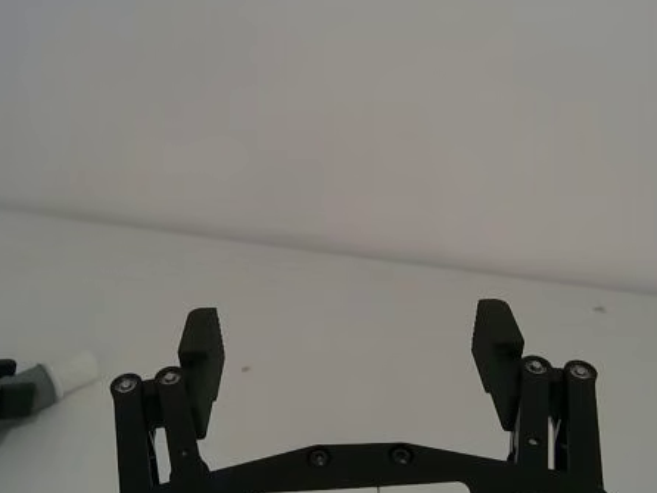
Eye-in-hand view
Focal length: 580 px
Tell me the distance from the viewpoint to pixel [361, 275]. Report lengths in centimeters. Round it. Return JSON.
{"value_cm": 45}
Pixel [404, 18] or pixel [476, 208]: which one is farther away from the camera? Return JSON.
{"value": "pixel [476, 208]"}
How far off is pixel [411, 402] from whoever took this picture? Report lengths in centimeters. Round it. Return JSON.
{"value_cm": 34}
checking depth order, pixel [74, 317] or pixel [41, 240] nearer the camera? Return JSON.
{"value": "pixel [74, 317]"}
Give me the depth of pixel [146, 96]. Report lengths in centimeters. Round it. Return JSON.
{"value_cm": 46}
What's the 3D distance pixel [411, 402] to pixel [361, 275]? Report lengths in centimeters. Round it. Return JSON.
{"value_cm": 13}
